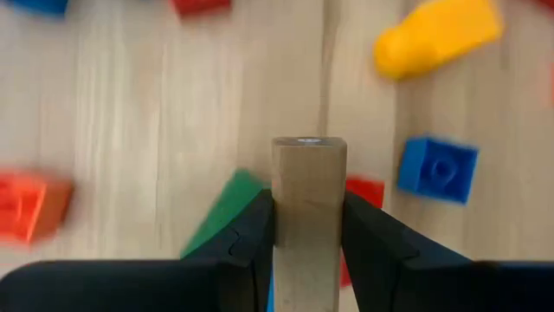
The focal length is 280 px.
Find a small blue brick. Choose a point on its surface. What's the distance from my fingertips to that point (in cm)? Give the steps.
Where the fingertips would meet: at (305, 208), depth ≈ 11.0 cm
Small blue brick: at (439, 161), depth ≈ 15.5 cm
Forward = object depth - fingertip depth = 15.5 - 11.0 = 4.5 cm
Right of the fingertips ≈ 7.9 cm
Down from the fingertips ≈ -1.8 cm
Straight-line distance = sqrt(forward^2 + right^2 + down^2) = sqrt(4.5^2 + 7.9^2 + (-1.8)^2) = 9.3 cm
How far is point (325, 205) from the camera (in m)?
0.09
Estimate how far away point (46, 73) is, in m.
0.16
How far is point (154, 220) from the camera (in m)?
0.16
